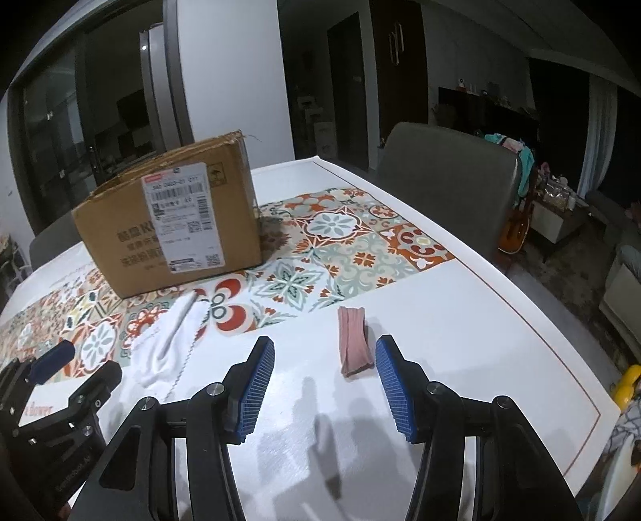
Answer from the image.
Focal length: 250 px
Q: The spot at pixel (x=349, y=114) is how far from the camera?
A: Looks like 268 centimetres.
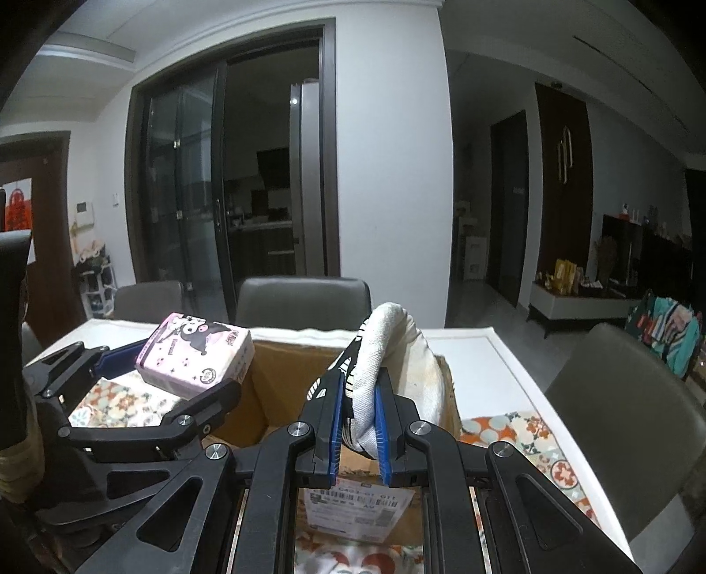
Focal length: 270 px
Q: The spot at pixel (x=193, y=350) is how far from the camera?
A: Looks like 14 centimetres.
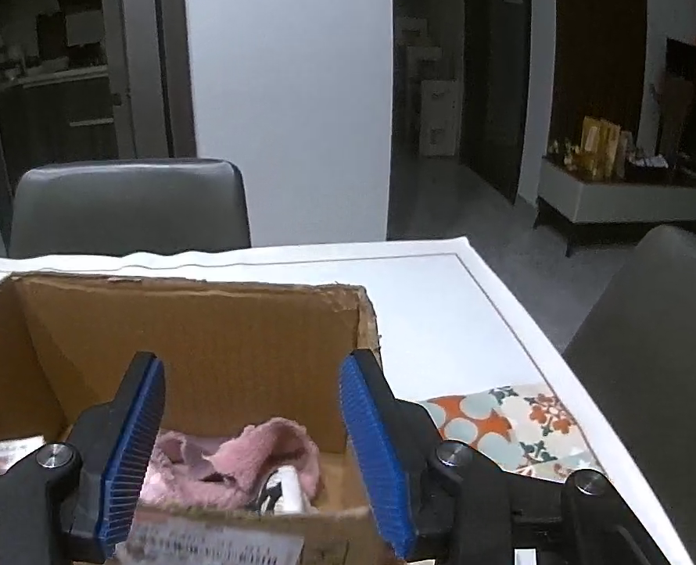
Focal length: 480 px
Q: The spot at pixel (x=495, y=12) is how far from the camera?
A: Looks like 266 centimetres.
